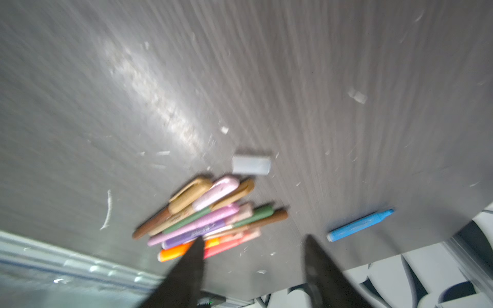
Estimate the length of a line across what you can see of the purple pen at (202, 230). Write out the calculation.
Physical span ≈ 9.3 cm
Endpoints: (162, 246), (225, 222)
Span in pixels = √((225 − 162)² + (246 − 222)²) = 67 px
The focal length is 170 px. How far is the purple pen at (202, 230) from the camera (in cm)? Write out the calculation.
Depth = focal length × physical span ÷ span in pixels = 170 × 9.3 ÷ 67 = 23.6 cm
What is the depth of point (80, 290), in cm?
30.3
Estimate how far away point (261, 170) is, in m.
0.186
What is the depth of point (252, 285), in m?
0.503
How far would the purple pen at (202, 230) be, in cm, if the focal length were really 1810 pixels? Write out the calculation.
Depth = focal length × physical span ÷ span in pixels = 1810 × 9.3 ÷ 67 = 251.2 cm
